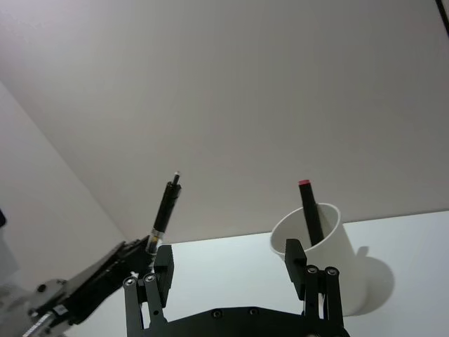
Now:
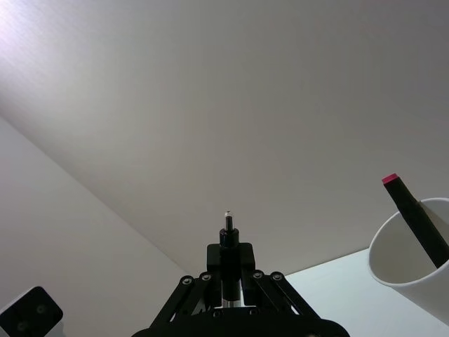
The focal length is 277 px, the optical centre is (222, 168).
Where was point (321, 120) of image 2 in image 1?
[271, 121]
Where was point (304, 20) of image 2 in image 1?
[284, 38]
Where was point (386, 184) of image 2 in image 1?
[300, 185]
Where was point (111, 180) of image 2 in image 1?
[57, 110]
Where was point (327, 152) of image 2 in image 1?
[267, 147]
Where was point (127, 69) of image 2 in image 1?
[112, 11]
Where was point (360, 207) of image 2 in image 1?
[278, 198]
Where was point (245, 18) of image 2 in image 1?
[238, 15]
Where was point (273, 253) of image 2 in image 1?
[197, 219]
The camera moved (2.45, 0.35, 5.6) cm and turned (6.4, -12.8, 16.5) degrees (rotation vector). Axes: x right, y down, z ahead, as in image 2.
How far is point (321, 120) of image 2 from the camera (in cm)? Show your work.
In image 1: (271, 121)
Lens distortion: small
With the camera's turn undone = (271, 121) rotated by (-6.4, 12.8, -16.5) degrees = (324, 129)
Shift in y = 129 − 120 = 9 px, too small to triangulate
Estimated depth ≈ 36.2 cm
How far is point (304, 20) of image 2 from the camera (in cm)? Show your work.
In image 1: (284, 38)
Lens distortion: small
With the camera's turn undone = (284, 38) rotated by (-6.4, 12.8, -16.5) degrees = (311, 46)
Shift in y = 46 − 20 = 26 px
Pixels from centre = 46 − 168 = -122 px
Depth = (focal length × move down − pixels from centre × move ahead) ÷ shift = (277 × 0.35 − (-122) × 5.6) ÷ 26 = (96.95 − (-683.2)) ÷ 26 = 780.15 ÷ 26 = 30.0 cm
